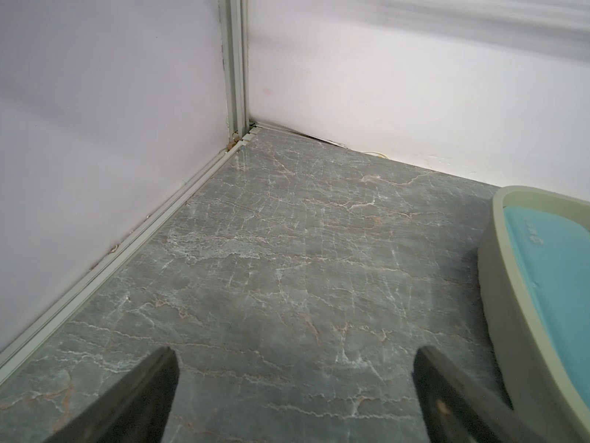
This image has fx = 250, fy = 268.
Operator: Distance of the spot at column 162, row 131 from the lens?
(1) 31.6 centimeters
(2) 50.5 centimeters
Robot: (1) 31.6 centimeters
Operator: If you stretched a string from the spot at column 148, row 69 straight to the spot at column 413, row 287, how long would it be?
(1) 35.8 centimeters
(2) 25.4 centimeters
Robot: (1) 35.8 centimeters
Operator: Please compute the straight-line distance between the spot at column 380, row 124 and the spot at column 415, row 335.
(1) 31.8 centimeters
(2) 15.3 centimeters
Robot: (1) 31.8 centimeters
Operator: At what distance from the camera does the spot at column 380, row 124 appear?
(1) 168.3 centimeters
(2) 20.6 centimeters
(3) 83.6 centimeters
(4) 41.5 centimeters
Robot: (4) 41.5 centimeters
Operator: distance from camera to the spot at column 206, row 360?
(1) 39.5 centimeters
(2) 8.3 centimeters
(3) 18.2 centimeters
(4) 3.8 centimeters
Robot: (3) 18.2 centimeters
